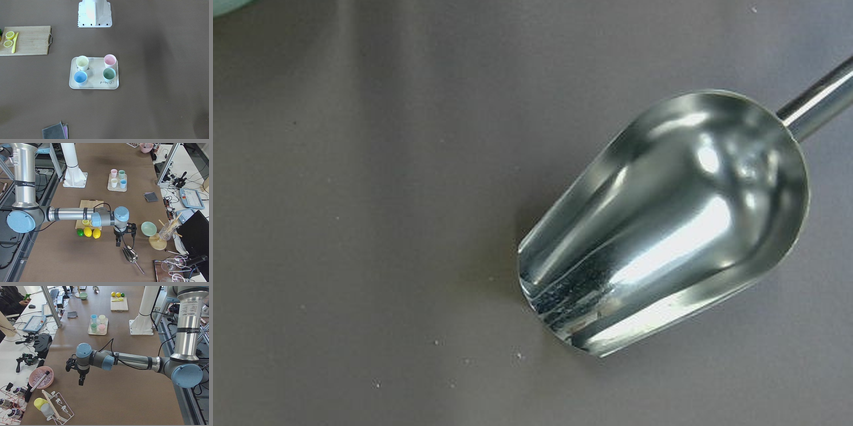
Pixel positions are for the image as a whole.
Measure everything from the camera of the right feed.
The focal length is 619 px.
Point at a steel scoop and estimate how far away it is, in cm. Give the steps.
Location: (670, 224)
Opposite edges: (693, 94), (802, 227)
Apparent span = sqrt((802 - 693)^2 + (227 - 94)^2) = 172 px
Actual span: about 8.1 cm
Distance from the camera = focal length * actual span / apparent span = 619 * 8.1 / 172 = 29.2 cm
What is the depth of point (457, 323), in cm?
32.5
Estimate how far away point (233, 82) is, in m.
0.326
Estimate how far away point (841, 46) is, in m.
0.335
